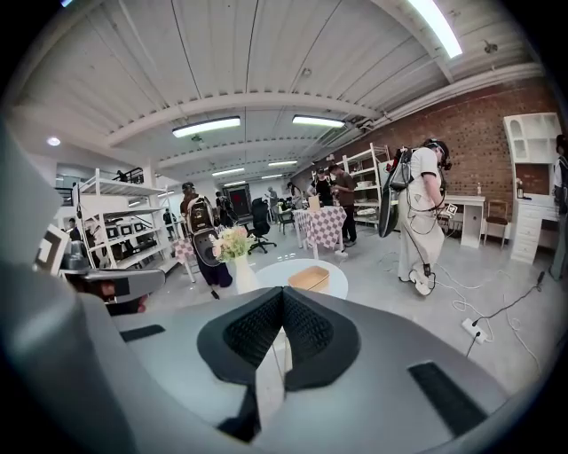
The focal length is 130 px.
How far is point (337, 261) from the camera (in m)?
1.846
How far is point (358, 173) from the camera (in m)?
3.015
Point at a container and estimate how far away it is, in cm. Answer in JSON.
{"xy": [309, 277], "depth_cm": 56.7}
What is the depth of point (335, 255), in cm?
202.0
